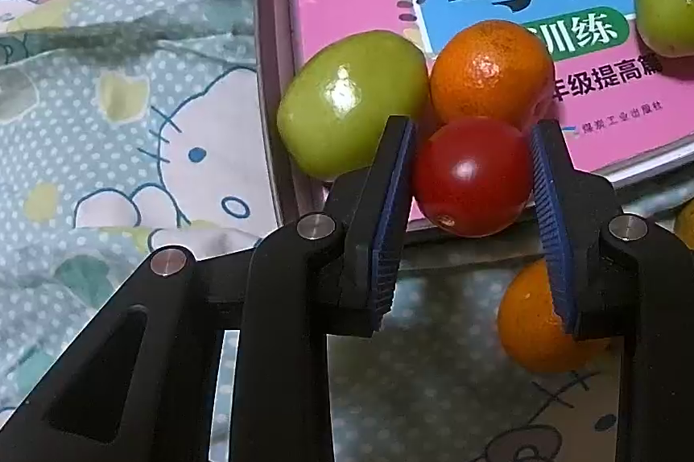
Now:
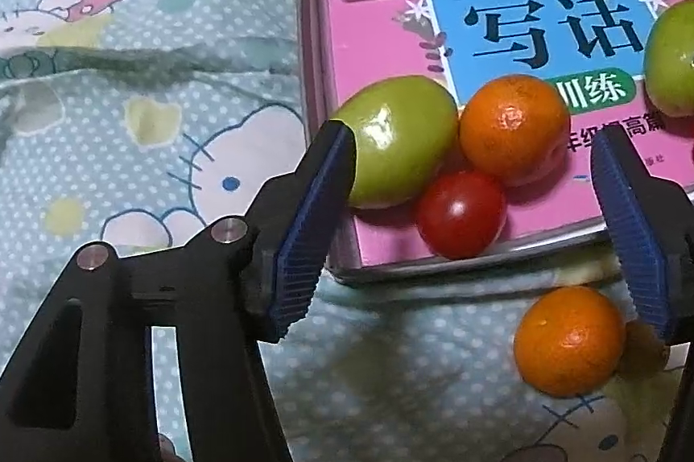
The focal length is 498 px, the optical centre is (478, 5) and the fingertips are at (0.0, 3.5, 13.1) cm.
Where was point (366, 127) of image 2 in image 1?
[325, 92]
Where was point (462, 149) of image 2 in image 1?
[434, 108]
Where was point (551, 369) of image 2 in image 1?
[535, 346]
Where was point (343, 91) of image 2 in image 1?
[307, 51]
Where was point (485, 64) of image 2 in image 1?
[461, 10]
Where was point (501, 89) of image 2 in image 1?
[475, 41]
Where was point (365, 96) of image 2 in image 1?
[325, 58]
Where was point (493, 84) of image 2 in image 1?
[467, 34]
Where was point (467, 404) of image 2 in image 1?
[450, 383]
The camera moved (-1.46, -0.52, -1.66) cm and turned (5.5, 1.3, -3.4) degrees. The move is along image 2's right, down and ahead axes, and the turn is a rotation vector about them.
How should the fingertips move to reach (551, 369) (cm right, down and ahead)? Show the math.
Match in image 1: (535, 346)
Lens distortion: too large to triangulate
Estimated depth ≈ 12.1 cm
Right of the camera ≈ 2.2 cm
Down from the camera ≈ 11.1 cm
From the fingertips = (right, down, depth) - fingertips = (2.2, 11.1, 12.1) - (0.0, 3.5, 13.1) = (2.2, 7.6, -1.0) cm
Between the fingers? no
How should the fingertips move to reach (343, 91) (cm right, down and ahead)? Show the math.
Match in image 1: (307, 51)
Lens distortion: small
Corrected for the turn = (307, 51) rotated by (-5.5, -1.3, 3.4) degrees = (288, 89)
Parallax in x = 288 - 343 = -55 px
Pixels from centre = 288 - 478 = -190 px
Depth = (focal length · move right - pixels from centre · move ahead) / parallax = (498 · (-1.46) - (-190) · (-1.66)) / (-55) = (-727.08 - 315.4) / (-55) = -1042.48 / (-55) = 19.0 cm
Right of the camera ≈ -5.3 cm
Down from the camera ≈ 3.4 cm
From the fingertips = (right, down, depth) - fingertips = (-5.3, 3.4, 19.0) - (0.0, 3.5, 13.1) = (-5.3, -0.1, 5.9) cm
Between the fingers? no
